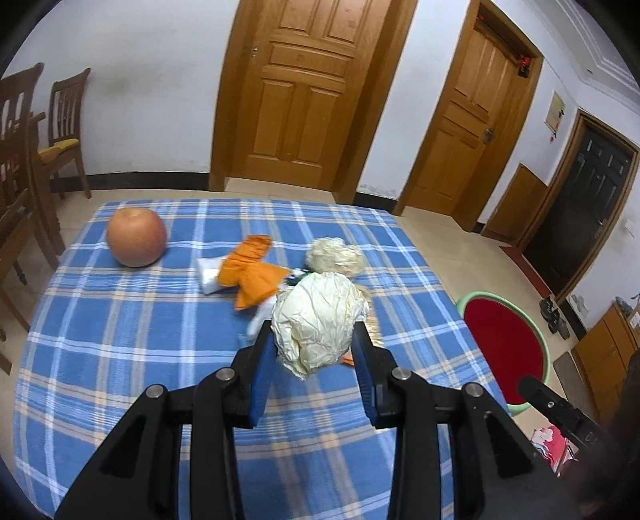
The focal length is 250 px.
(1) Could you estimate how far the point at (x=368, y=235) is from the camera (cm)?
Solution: 38.6
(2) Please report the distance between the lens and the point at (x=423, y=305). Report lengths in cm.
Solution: 29.7
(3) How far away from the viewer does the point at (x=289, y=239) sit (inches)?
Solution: 13.1
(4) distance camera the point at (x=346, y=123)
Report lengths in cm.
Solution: 149.8
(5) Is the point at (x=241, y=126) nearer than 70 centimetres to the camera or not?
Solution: Nope.
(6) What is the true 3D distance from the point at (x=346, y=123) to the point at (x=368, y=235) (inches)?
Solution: 57.3
